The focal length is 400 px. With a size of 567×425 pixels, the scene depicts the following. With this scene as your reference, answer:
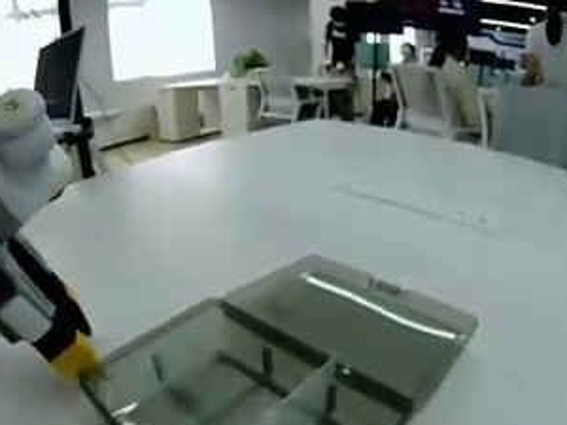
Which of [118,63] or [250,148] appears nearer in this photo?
[250,148]

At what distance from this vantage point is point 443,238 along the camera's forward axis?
0.47m

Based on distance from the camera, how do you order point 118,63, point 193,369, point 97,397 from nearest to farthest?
1. point 97,397
2. point 193,369
3. point 118,63

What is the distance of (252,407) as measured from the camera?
9.39 inches

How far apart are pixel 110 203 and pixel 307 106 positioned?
3253 millimetres

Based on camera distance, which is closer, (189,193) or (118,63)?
(189,193)

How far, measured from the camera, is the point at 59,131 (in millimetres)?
795

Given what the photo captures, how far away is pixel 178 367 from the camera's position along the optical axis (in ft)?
0.86

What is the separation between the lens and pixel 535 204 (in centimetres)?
60.7

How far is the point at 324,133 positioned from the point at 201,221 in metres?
0.67

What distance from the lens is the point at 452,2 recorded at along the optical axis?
2351 mm

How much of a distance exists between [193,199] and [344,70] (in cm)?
400.3

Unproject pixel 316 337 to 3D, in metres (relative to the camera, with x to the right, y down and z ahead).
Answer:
(0.023, 0.085, 0.265)

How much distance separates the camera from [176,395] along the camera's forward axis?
24.7 cm

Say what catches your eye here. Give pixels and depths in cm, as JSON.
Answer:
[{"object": "box", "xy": [203, 386], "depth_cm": 25.6}]

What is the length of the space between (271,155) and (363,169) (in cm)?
21.0

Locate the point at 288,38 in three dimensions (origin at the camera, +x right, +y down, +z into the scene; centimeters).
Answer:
(10.4, -285.5, 610.7)

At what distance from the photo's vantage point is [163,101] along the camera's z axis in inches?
182.15
